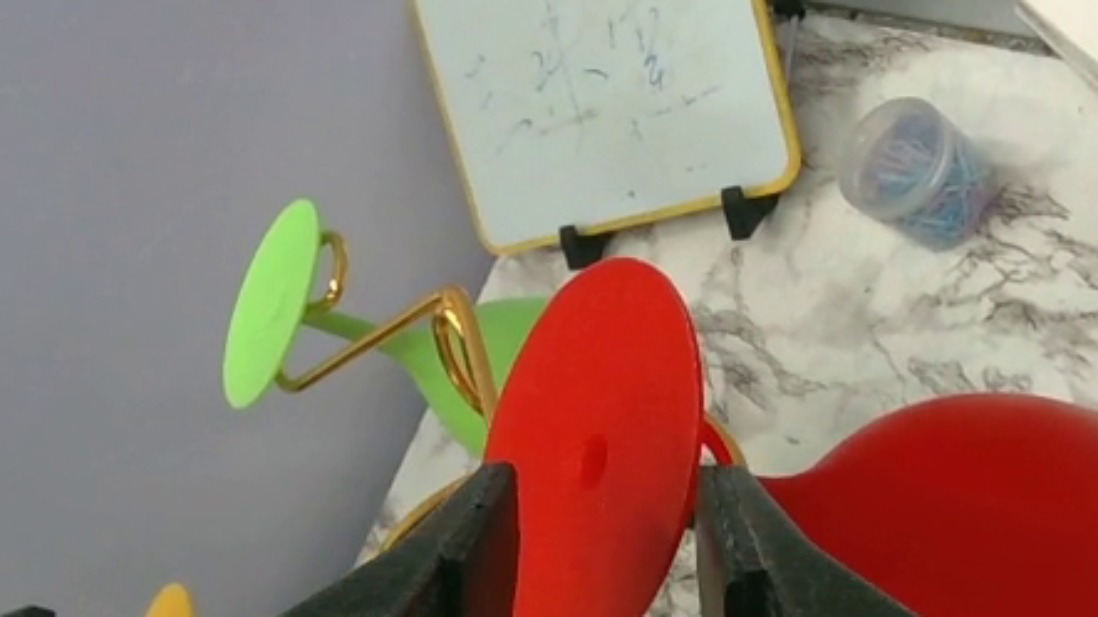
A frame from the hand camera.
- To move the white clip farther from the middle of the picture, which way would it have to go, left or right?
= right
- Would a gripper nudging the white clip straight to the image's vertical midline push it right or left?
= left
